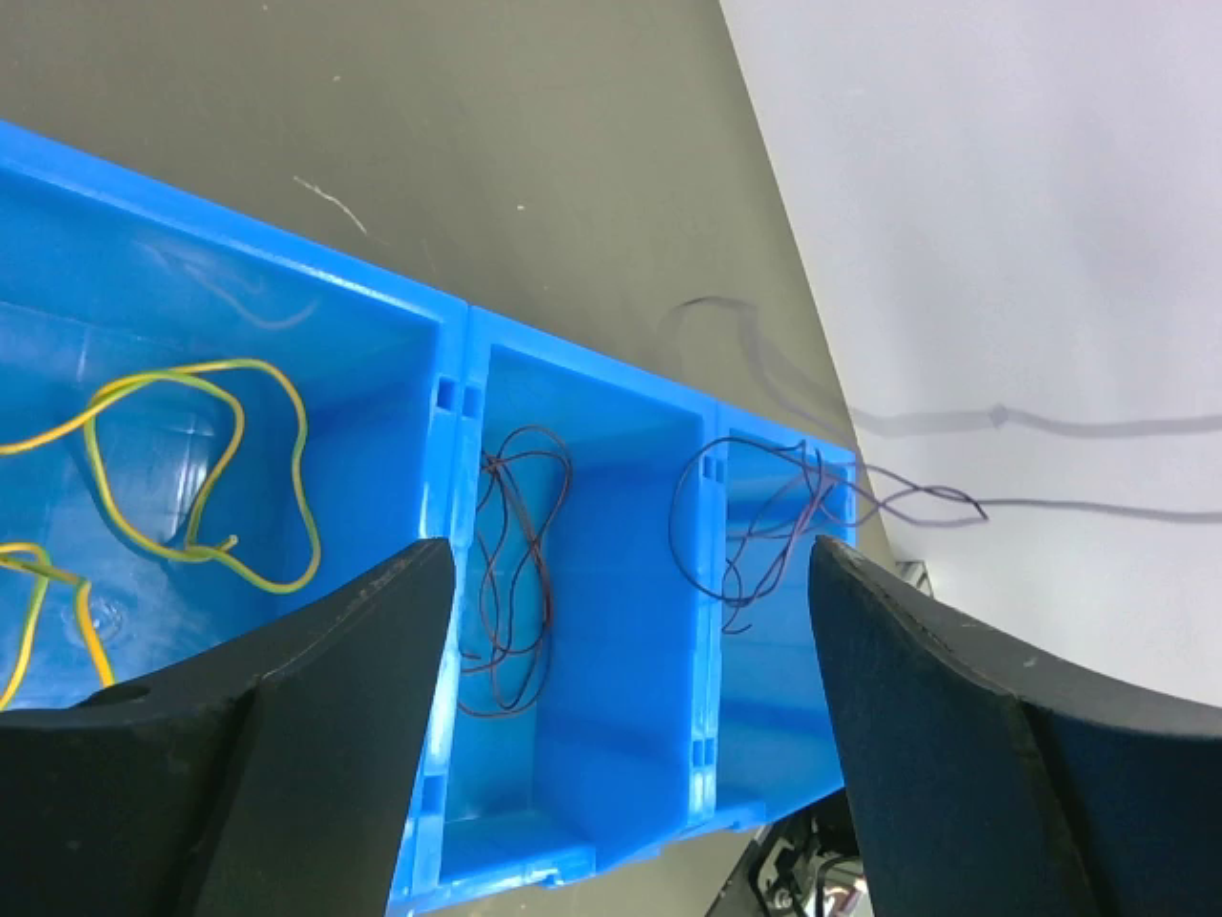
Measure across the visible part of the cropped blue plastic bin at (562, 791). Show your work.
Actual size ≈ 24.1 cm
Edge pixels: (560, 881), (610, 360)
Size in pixels = √((610 − 560)² + (881 − 360)²) = 523 px
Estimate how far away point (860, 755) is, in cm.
11.4
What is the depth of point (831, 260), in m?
0.711
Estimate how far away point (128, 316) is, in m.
0.266
